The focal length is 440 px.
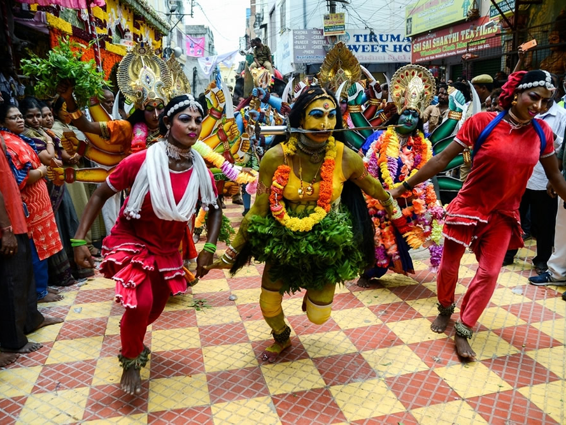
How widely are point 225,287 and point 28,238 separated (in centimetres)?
202

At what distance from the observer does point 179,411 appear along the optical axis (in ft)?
9.16

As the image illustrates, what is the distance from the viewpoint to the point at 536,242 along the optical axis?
5.81 m

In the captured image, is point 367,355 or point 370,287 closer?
point 367,355

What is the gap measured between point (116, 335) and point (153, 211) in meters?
1.57

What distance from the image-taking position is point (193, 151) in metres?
3.05

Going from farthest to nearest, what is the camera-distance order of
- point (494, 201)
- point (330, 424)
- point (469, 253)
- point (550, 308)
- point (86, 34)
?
point (86, 34) → point (469, 253) → point (550, 308) → point (494, 201) → point (330, 424)

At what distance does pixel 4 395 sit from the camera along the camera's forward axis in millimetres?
2963

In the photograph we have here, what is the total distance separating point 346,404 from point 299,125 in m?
1.88

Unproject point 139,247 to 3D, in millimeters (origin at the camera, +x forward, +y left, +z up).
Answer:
(2872, 930, -227)

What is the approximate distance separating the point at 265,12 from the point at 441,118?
3523cm

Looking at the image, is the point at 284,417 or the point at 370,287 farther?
the point at 370,287

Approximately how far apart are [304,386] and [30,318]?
8.09 ft

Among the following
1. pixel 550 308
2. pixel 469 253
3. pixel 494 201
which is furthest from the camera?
pixel 469 253

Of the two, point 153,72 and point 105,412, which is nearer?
point 105,412

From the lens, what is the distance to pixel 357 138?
197 inches

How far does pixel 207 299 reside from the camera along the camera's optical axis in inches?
181

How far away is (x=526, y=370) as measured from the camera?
3.16m

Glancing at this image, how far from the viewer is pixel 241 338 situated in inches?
147

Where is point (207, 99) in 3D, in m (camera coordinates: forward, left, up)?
(4.73, 0.80, 1.21)

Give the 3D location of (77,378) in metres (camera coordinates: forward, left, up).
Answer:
(3.17, 1.47, -1.19)

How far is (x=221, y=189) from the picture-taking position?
500cm

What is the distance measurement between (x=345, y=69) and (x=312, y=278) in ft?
17.7
